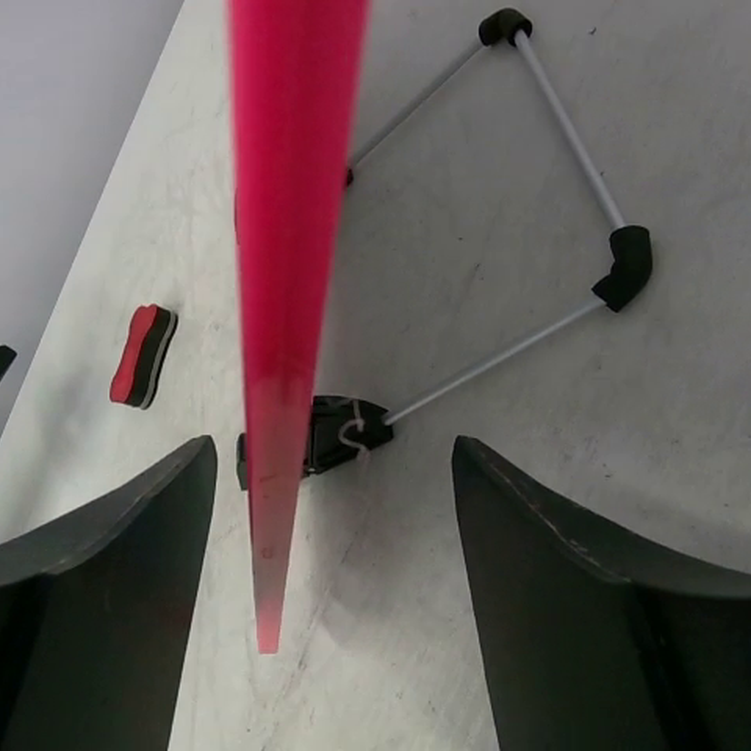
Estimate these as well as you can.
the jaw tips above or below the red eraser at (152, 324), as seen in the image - below
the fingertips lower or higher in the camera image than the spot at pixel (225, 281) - lower
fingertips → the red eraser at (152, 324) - 29.6 centimetres
